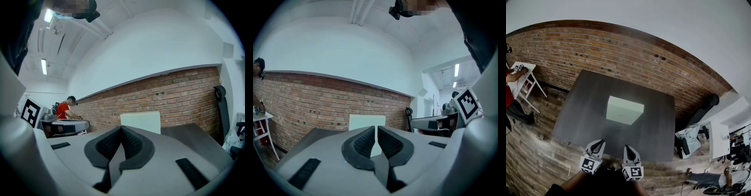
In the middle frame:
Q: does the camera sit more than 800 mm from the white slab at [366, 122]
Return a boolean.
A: false
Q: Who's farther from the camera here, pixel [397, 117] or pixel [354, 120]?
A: pixel [397, 117]
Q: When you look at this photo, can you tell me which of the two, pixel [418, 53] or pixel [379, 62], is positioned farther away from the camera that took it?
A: pixel [418, 53]
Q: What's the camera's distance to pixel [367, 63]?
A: 756 mm
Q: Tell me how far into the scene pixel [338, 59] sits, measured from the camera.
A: 573 mm
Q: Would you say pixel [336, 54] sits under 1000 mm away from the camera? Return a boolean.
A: true
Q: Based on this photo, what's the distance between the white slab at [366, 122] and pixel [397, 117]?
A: 954 mm
